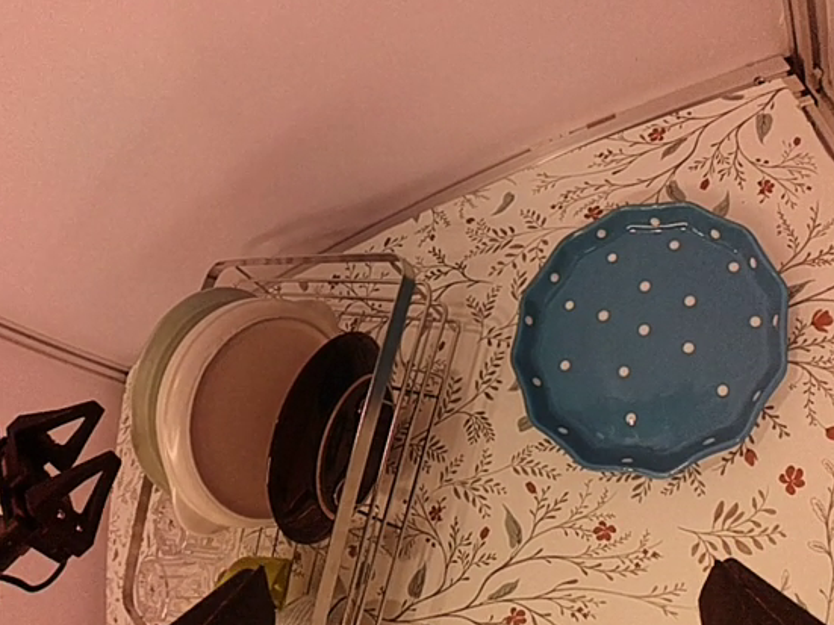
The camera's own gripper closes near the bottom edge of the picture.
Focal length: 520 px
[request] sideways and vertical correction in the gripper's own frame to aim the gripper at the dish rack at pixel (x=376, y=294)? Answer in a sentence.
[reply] It's 105 millimeters left and 94 millimeters down in the gripper's frame.
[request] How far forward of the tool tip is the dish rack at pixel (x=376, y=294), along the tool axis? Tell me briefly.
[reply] Around 424 millimeters to go.
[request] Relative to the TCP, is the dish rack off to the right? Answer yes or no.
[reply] no
